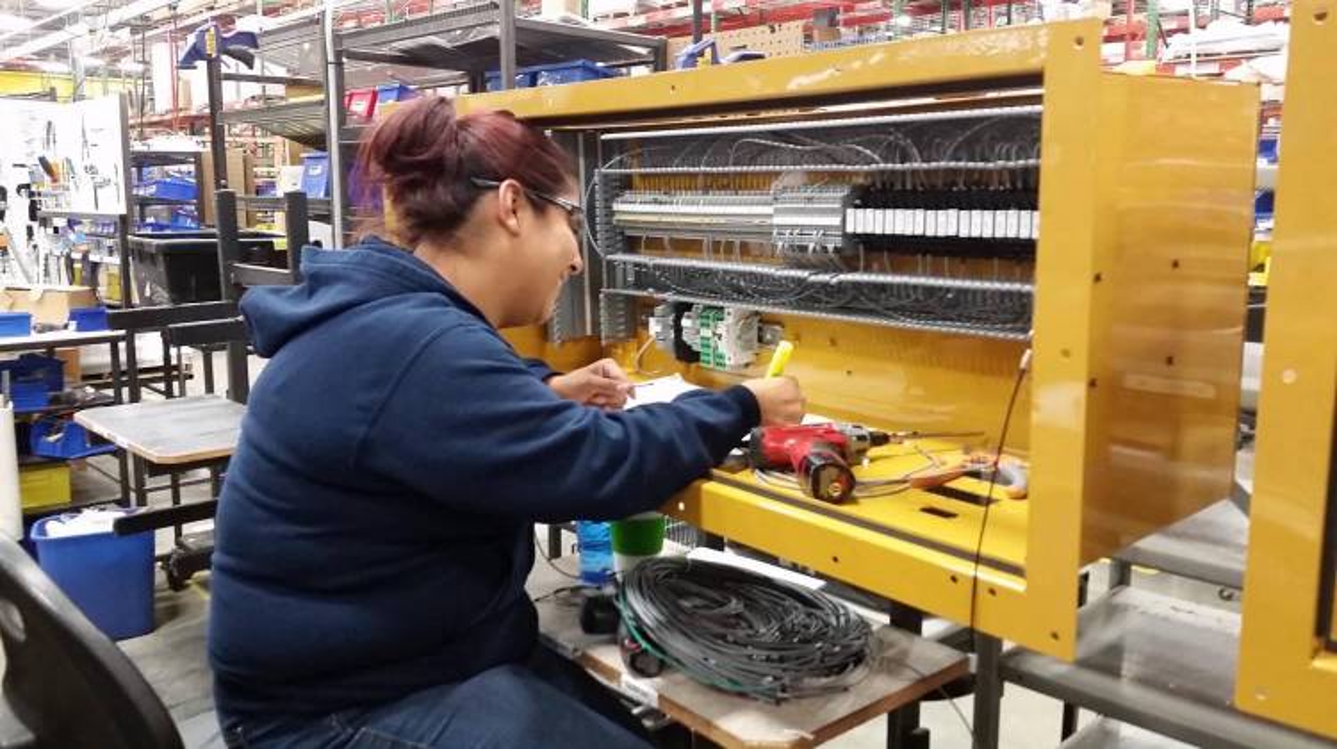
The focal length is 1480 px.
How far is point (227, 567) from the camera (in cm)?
180.9
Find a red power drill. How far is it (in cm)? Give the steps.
Pixel: (815, 455)
Edge pixels: (749, 450), (886, 443)
Size in pixels = sqrt((886 - 749)^2 + (450 - 443)^2) = 137 px
Physical size ≈ 17.8 cm
Distance from the camera = focal length * physical size / size in pixels = 1480 * 17.8 / 137 = 192.3 cm
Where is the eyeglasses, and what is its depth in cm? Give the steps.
Pixel: (546, 198)
Edge pixels: (471, 177), (583, 218)
Size in pixels = sqrt((583 - 471)^2 + (218 - 177)^2) = 119 px
Physical size ≈ 16.1 cm
Distance from the camera = focal length * physical size / size in pixels = 1480 * 16.1 / 119 = 200.2 cm
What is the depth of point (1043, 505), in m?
1.59
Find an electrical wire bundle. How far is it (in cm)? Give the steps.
Pixel: (744, 630)
Edge pixels: (619, 594), (869, 664)
Size in pixels = sqrt((869 - 619)^2 + (664 - 594)^2) = 260 px
Physical size ≈ 33.0 cm
Distance from the camera = focal length * physical size / size in pixels = 1480 * 33.0 / 260 = 187.8 cm
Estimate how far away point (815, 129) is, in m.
2.20
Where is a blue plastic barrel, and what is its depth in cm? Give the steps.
Pixel: (102, 576)
Edge pixels: (34, 523), (152, 616)
Size in pixels = sqrt((152 - 34)^2 + (616 - 523)^2) = 150 px
Physical size ≈ 36.0 cm
Distance from the camera = focal length * physical size / size in pixels = 1480 * 36.0 / 150 = 355.2 cm
